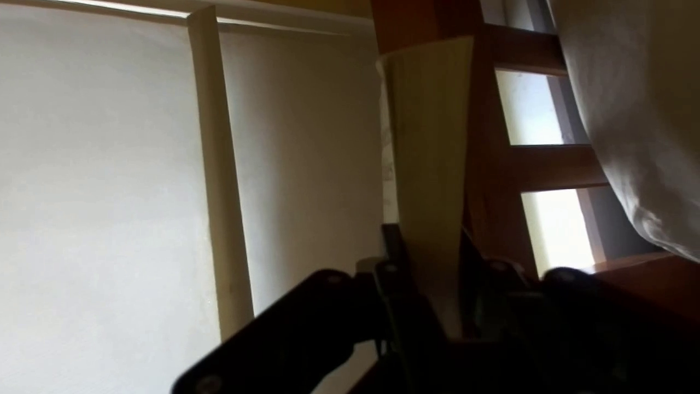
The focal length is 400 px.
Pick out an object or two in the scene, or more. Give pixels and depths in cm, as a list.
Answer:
- book [429, 148]: 13.0 cm

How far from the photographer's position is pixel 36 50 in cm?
24.5

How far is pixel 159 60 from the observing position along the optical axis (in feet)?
0.915

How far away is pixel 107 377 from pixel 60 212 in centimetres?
10.0

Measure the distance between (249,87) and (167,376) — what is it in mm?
205

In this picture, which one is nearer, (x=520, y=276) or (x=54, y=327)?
(x=520, y=276)

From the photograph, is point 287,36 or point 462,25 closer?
point 462,25

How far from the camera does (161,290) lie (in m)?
0.252

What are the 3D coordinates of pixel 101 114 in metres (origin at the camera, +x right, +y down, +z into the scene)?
(-0.160, -0.054, 0.256)

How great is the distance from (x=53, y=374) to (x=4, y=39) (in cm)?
19.7

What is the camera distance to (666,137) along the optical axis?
23.4 cm

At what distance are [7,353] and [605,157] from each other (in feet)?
1.270

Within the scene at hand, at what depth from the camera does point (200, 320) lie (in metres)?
0.259

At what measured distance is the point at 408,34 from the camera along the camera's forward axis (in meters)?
0.272

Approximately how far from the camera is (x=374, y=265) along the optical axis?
139 millimetres

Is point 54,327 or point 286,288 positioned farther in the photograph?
point 286,288

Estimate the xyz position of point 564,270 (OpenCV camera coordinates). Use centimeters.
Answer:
(6.4, 2.2, 12.2)

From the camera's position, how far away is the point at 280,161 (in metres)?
0.305
